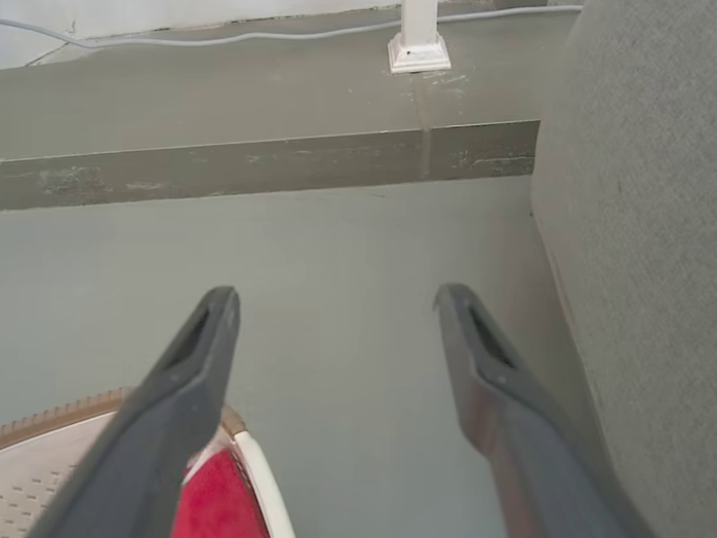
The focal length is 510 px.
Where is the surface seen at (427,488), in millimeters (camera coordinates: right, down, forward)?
(50, 162, 379)

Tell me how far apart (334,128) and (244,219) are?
5.70 inches

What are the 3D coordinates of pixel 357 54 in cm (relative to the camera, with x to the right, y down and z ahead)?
(-0.2, -27.9, 65.3)

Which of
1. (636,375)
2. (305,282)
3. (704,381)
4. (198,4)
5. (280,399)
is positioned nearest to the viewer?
(704,381)

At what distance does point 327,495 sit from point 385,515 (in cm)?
4.4

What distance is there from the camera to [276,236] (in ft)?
1.811

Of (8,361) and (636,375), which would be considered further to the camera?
(8,361)

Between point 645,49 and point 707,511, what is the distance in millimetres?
204

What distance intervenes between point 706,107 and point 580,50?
136 mm

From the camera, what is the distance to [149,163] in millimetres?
563

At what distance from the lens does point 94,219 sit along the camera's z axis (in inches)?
23.22

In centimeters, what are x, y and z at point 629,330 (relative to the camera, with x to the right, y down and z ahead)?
(13.0, 3.0, 25.3)

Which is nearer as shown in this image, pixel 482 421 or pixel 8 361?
pixel 482 421

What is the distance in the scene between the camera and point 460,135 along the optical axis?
0.544 metres

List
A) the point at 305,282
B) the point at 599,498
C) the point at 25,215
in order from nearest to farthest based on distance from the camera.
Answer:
the point at 599,498 → the point at 305,282 → the point at 25,215

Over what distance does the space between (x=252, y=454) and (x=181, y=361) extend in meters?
0.192

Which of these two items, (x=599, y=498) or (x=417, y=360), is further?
(x=417, y=360)

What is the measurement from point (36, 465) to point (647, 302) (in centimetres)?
33.8

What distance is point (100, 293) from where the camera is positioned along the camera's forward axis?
0.517 m

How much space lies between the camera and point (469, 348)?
0.296ft

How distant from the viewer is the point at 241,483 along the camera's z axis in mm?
265

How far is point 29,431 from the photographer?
0.872ft

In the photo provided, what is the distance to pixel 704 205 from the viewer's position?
0.201 metres
